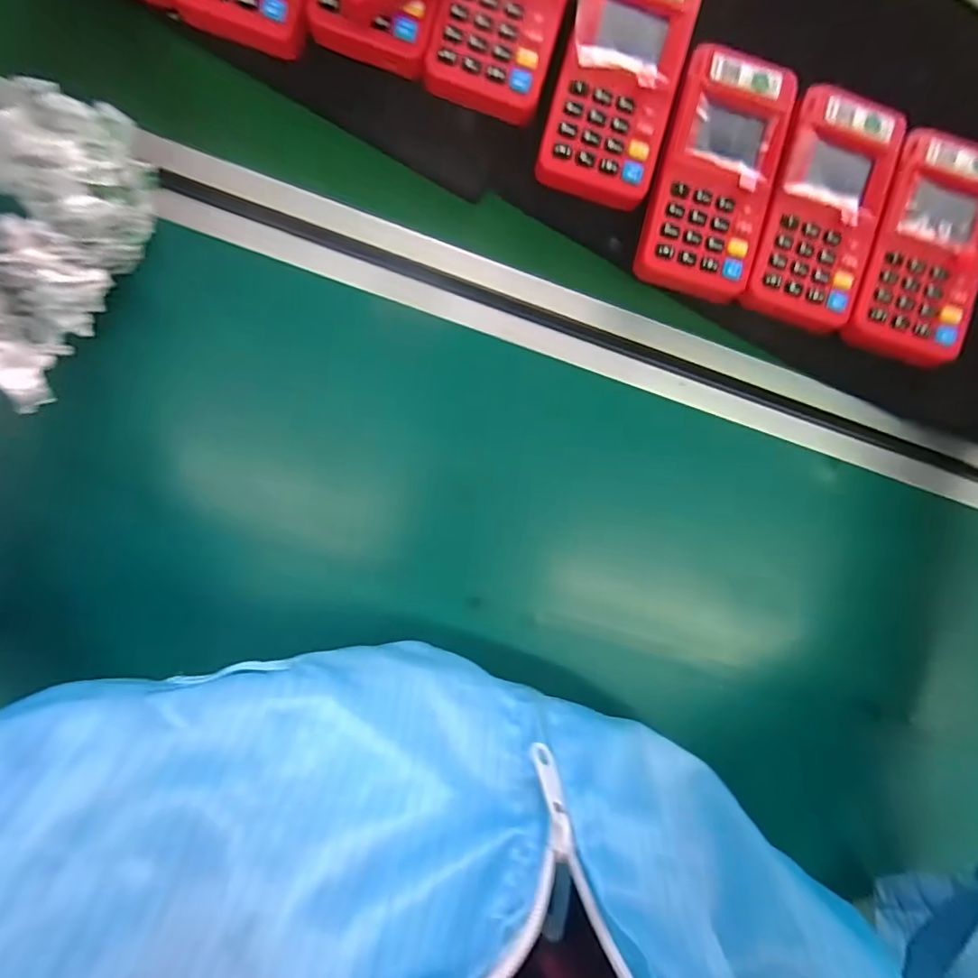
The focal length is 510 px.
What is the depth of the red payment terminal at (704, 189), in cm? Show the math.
Endpoints: (751, 56), (683, 294)
Physical size ≈ 13.3 cm
Size in pixels = sqrt((751 - 683)^2 + (294 - 56)^2) = 248 px
Depth = focal length * physical size / size in pixels = 510 * 13.3 / 248 = 27.4 cm
